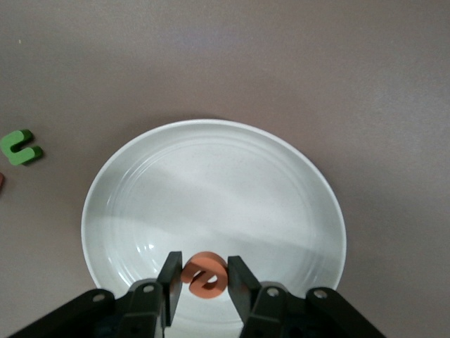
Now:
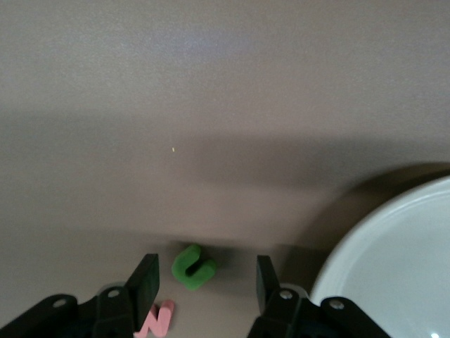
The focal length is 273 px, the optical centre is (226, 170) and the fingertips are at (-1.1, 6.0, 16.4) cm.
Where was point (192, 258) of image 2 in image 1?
[18, 138]
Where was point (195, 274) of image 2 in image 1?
[18, 152]
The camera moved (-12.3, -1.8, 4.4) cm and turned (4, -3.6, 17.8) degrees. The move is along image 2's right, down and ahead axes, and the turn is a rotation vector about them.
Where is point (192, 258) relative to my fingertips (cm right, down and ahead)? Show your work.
In image 1: (18, 138)
Lens distortion: small
Corrected for the turn = (18, 138) rotated by (-4, 3.6, -17.8) degrees = (46, 218)
Disparity in x = 46 - 192 = -146 px
Pixels from centre = 46 - 226 = -180 px
Depth = (focal length * move right - pixels from centre * move ahead) / disparity = (273 * (-12.3) - (-180) * 4.4) / (-146) = (-3357.9 - (-792)) / (-146) = -2565.9 / (-146) = 17.6 cm
Right of the camera = (x - centre x) * depth / focal length = (192 - 226) * 17.6 / 273 = -2.2 cm
Down from the camera = (y - centre y) * depth / focal length = (258 - 170) * 17.6 / 273 = 5.7 cm
From the fingertips = (right, down, depth) - fingertips = (-2.2, 5.7, 17.6) - (-1.1, 6.0, 16.4) = (-1.1, -0.3, 1.2) cm
Between the fingers? maybe
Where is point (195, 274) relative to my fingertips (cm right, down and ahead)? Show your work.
In image 1: (18, 152)
Lens distortion: small
Corrected for the turn = (18, 152) rotated by (-4, 3.6, -17.8) degrees = (50, 231)
Disparity in x = 50 - 195 = -145 px
Pixels from centre = 50 - 226 = -176 px
Depth = (focal length * move right - pixels from centre * move ahead) / disparity = (273 * (-12.3) - (-176) * 4.4) / (-145) = (-3357.9 - (-774.4)) / (-145) = -2583.5 / (-145) = 17.8 cm
Right of the camera = (x - centre x) * depth / focal length = (195 - 226) * 17.8 / 273 = -2.0 cm
Down from the camera = (y - centre y) * depth / focal length = (274 - 170) * 17.8 / 273 = 6.8 cm
From the fingertips = (right, down, depth) - fingertips = (-2.0, 6.8, 17.8) - (-1.1, 6.0, 16.4) = (-0.9, 0.8, 1.4) cm
Between the fingers? maybe
